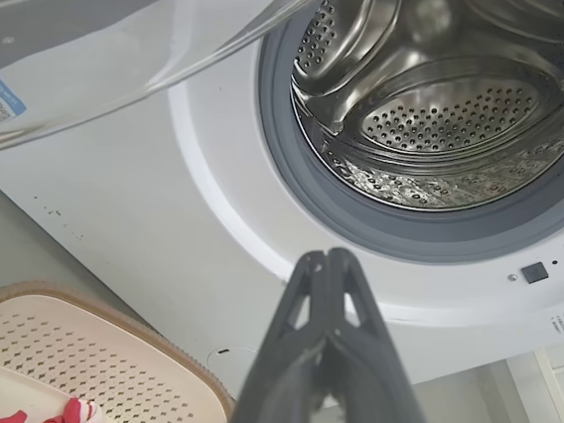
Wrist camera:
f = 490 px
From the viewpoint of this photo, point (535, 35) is 71 centimetres away.
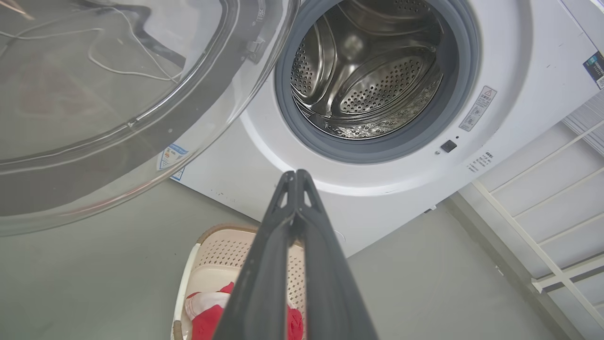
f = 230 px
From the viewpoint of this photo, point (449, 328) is 83 centimetres away.
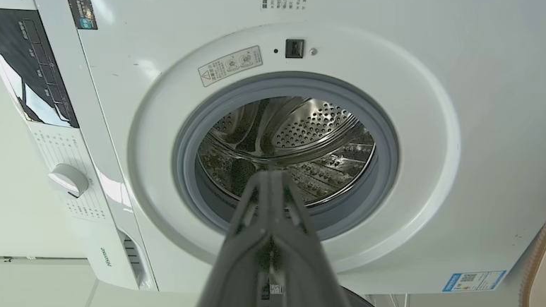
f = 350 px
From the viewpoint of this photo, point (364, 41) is 41 centimetres away.
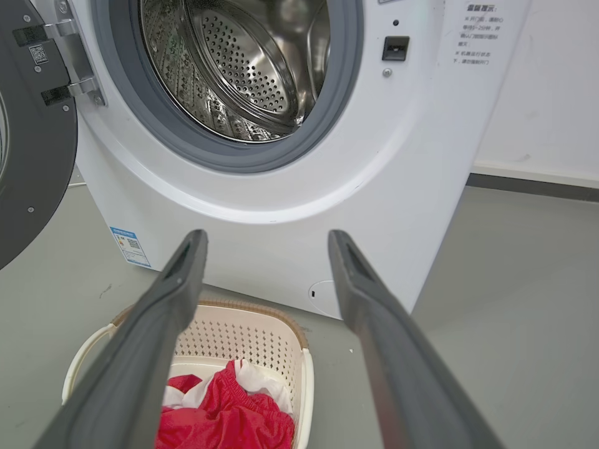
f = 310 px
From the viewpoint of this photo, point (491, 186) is 97 centimetres away.
